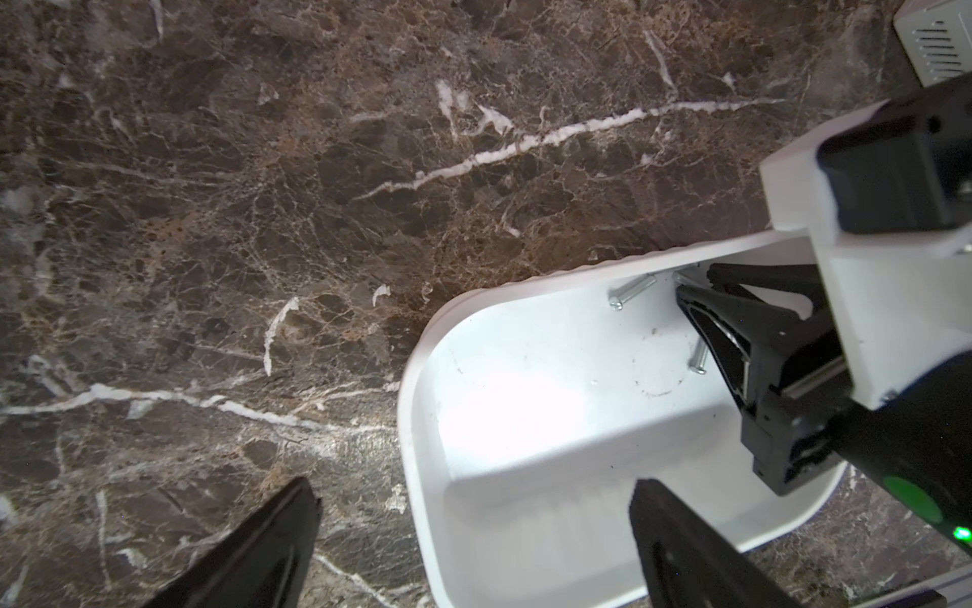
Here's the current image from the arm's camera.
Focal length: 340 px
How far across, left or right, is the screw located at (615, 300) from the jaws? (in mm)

89 right

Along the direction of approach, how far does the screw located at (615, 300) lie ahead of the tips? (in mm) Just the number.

131

